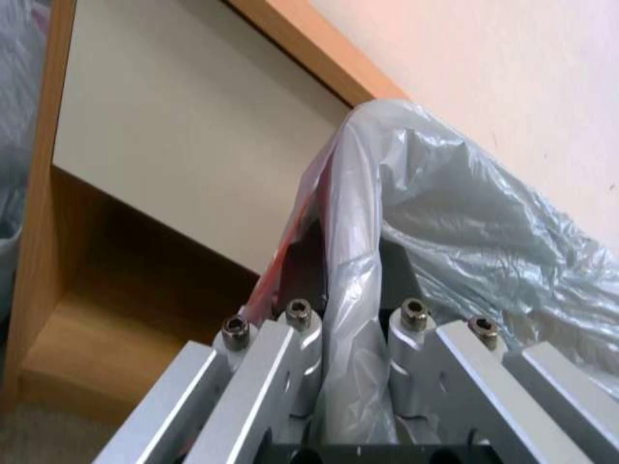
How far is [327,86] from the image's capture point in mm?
224

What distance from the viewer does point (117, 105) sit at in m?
0.220

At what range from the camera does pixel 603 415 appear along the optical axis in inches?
2.48

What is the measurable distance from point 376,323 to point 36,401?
45.9 centimetres

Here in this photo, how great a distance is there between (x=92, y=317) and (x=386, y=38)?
0.563m

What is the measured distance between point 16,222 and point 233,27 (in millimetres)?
306

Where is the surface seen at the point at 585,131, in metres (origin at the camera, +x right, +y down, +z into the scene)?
(0.594, -0.162, 0.669)

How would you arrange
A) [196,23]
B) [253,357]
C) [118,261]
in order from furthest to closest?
[118,261] → [196,23] → [253,357]

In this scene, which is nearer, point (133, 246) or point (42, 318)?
point (42, 318)

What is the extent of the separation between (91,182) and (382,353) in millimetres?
257

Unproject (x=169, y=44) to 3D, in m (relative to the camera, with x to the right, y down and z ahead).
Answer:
(-0.093, -0.093, 0.204)

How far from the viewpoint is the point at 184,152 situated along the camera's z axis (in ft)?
0.791

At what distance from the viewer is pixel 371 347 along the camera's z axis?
0.092m

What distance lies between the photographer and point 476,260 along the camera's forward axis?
0.166 m

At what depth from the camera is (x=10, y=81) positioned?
1.027 feet

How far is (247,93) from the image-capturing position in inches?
8.79

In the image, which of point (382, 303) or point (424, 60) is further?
point (424, 60)

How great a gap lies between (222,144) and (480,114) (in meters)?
0.581

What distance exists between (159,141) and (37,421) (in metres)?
0.330

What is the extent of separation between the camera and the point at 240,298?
58.7cm

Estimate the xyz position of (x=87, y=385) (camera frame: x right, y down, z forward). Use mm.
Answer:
(-260, 134, 359)

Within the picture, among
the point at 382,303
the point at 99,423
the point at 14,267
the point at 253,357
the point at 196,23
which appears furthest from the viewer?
the point at 99,423

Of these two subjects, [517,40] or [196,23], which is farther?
[517,40]
